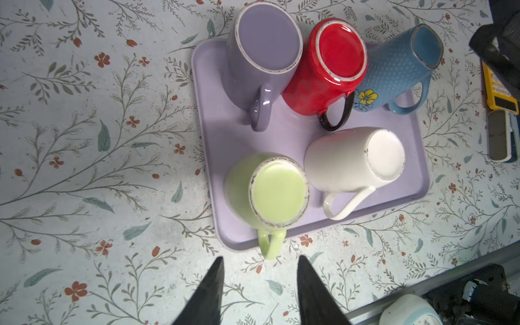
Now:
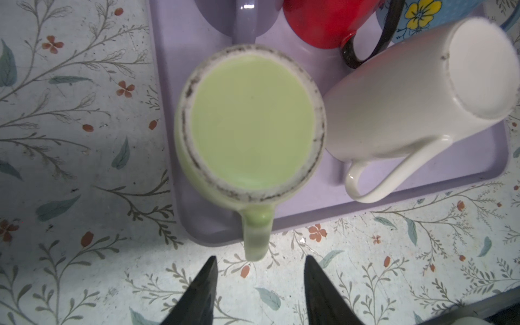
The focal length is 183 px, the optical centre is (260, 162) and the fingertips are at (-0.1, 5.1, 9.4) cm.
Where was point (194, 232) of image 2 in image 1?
[227, 243]
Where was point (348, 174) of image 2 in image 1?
[325, 200]
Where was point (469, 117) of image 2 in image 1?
[379, 180]
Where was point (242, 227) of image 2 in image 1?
[258, 239]
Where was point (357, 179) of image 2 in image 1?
[330, 204]
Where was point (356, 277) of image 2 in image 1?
[332, 270]
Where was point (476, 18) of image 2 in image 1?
[381, 130]
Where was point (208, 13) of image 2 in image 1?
[233, 98]
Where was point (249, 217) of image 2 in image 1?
[274, 235]
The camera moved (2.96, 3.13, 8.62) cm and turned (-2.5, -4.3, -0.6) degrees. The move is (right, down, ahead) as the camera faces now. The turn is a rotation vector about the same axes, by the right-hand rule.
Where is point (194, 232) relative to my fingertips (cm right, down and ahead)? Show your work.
Match in image 1: (227, 243)
Lens distortion: small
Without the rotation = (227, 243) rotated by (2.5, 4.3, 0.6) degrees = (241, 233)
Disparity in x = 241 - 194 = 47 px
Pixels from centre = 241 - 260 = -19 px
Depth = (focal length * move right - pixels from centre * move ahead) / disparity = (183 * 2.96 - (-19) * 8.62) / 47 = (541.68 - (-163.78)) / 47 = 705.46 / 47 = 15.0 cm
Right of the camera: about -5.4 cm
Down from the camera: about 5.4 cm
From the fingertips = (right, down, depth) - fingertips = (-5.4, 5.4, 15.0) - (-0.1, 5.1, 9.4) = (-5.3, 0.3, 5.6) cm
Between the fingers? no
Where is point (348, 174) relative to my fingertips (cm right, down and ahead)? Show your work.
Match in image 1: (325, 200)
Lens distortion: small, but non-square pixels can throw off triangulation
Estimated depth: about 17.2 cm
Right of the camera = (x - centre x) * depth / focal length = (348 - 260) * 17.2 / 183 = 8.3 cm
Down from the camera = (y - centre y) * depth / focal length = (174 - 162) * 17.2 / 183 = 1.1 cm
From the fingertips = (right, down, depth) - fingertips = (8.3, 1.1, 17.2) - (-0.1, 5.1, 9.4) = (8.4, -4.0, 7.8) cm
Between the fingers? no
